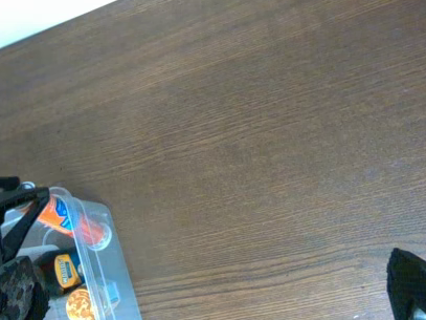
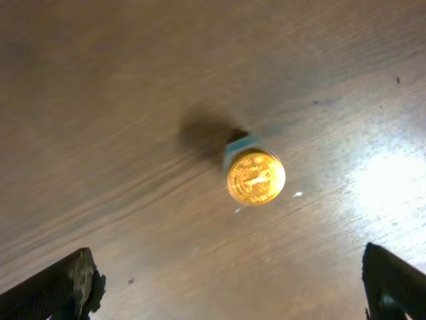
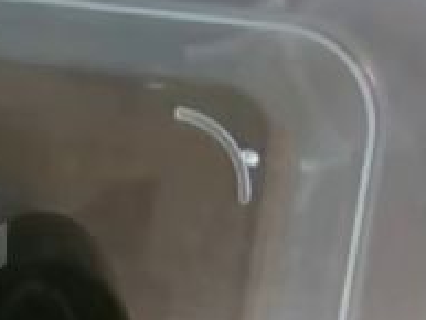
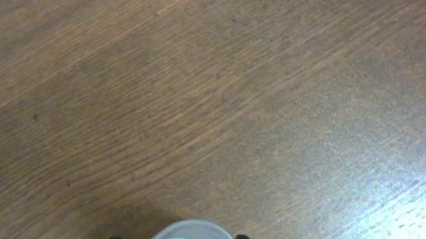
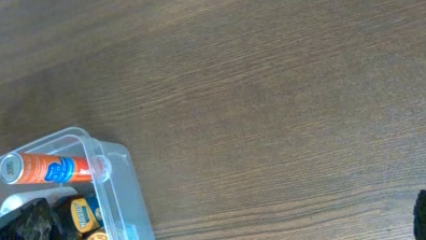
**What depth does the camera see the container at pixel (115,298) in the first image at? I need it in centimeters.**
35.5

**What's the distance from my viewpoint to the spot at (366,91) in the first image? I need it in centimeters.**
38.9

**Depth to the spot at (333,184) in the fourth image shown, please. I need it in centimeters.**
23.5

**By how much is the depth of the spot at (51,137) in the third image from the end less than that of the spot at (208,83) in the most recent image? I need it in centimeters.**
22.1

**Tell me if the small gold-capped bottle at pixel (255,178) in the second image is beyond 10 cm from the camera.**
yes

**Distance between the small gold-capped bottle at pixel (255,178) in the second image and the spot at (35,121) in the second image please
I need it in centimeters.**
18.3

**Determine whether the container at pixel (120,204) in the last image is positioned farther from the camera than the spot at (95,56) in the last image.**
no

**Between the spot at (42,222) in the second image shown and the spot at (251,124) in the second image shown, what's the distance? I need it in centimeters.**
20.7

